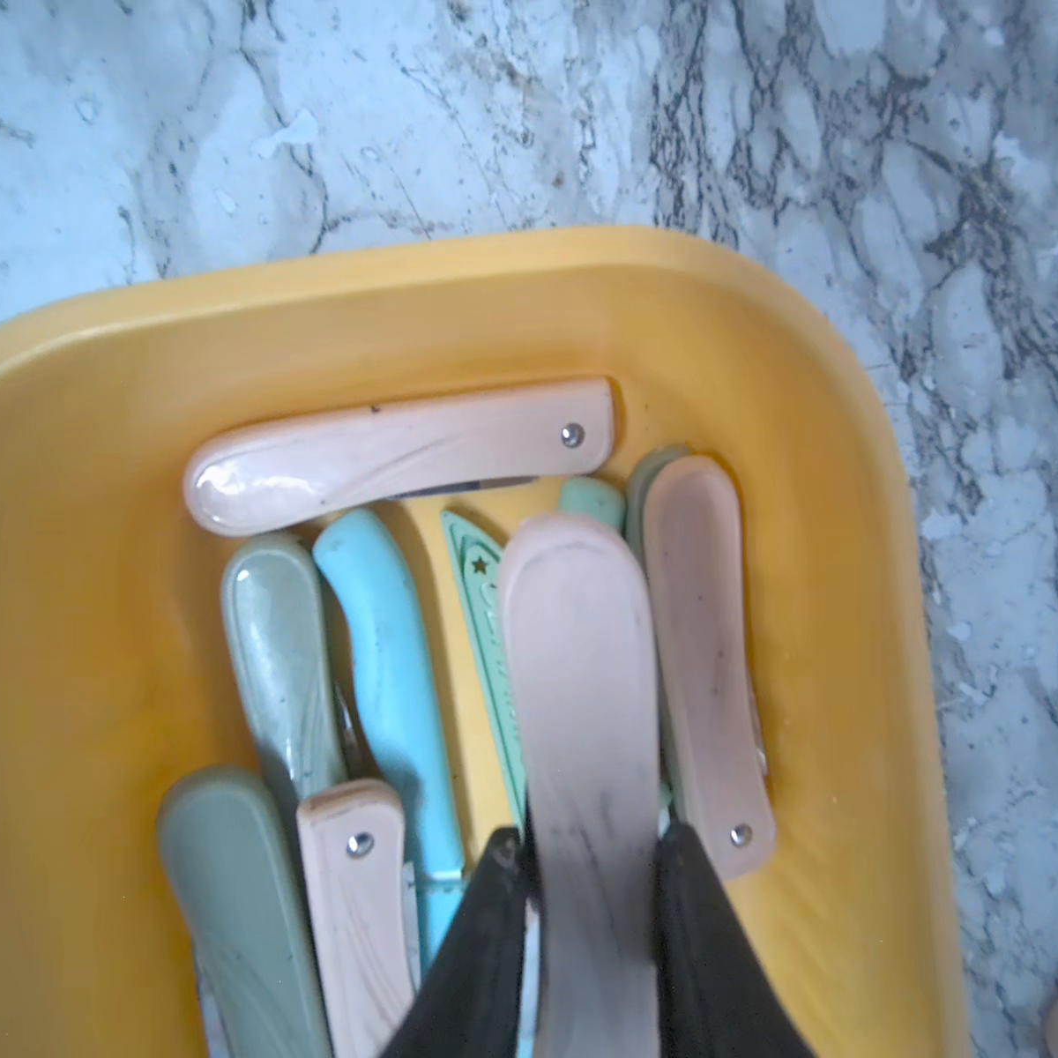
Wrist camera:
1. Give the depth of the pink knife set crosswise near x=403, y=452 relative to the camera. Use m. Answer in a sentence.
The camera sees the pink knife set crosswise near x=403, y=452 at a depth of 0.137 meters.
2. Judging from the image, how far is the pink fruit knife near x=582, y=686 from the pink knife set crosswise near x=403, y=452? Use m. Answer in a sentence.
Measured in 3D, the distance from the pink fruit knife near x=582, y=686 to the pink knife set crosswise near x=403, y=452 is 0.077 meters.
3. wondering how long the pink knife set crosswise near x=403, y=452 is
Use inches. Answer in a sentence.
Based on the photo, the length of the pink knife set crosswise near x=403, y=452 is estimated at 3.9 inches.
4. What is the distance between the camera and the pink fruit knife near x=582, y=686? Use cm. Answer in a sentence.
Along the camera's viewing axis, the pink fruit knife near x=582, y=686 is 8.4 centimeters out.
